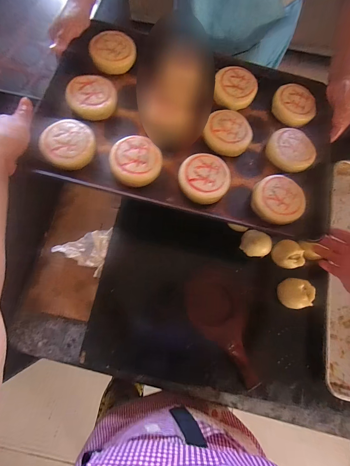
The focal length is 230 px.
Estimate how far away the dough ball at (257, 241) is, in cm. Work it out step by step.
Edges: (240, 243), (272, 243)
Real span ≈ 8.5 cm
Apparent span = 272 - 240 = 32 px
Distance = focal length · real span / apparent span = 230 · 8.5 / 32 = 61.1 cm
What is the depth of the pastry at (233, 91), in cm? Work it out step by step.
Edges: (235, 66), (235, 110)
Real span ≈ 10.0 cm
Apparent span = 110 - 66 = 44 px
Distance = focal length · real span / apparent span = 230 · 10.0 / 44 = 52.3 cm
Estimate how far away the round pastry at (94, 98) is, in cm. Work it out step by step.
Edges: (65, 97), (117, 97)
Real span ≈ 10.9 cm
Apparent span = 117 - 65 = 52 px
Distance = focal length · real span / apparent span = 230 · 10.9 / 52 = 48.2 cm
